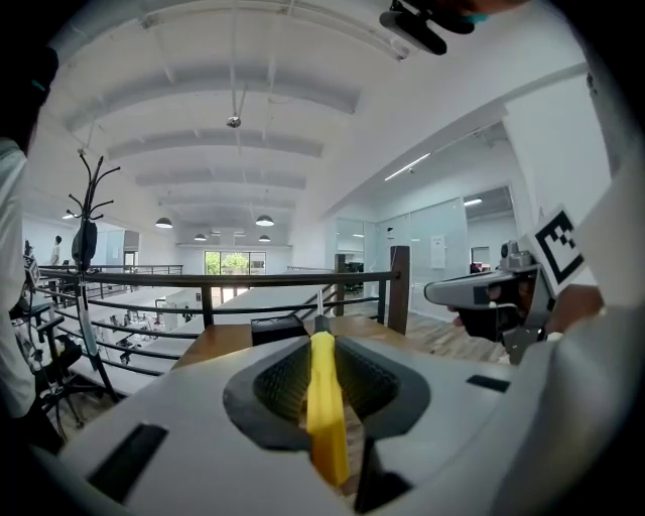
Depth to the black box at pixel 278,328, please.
2.3 feet

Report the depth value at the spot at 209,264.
18.4 feet

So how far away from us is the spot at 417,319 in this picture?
9.2 feet

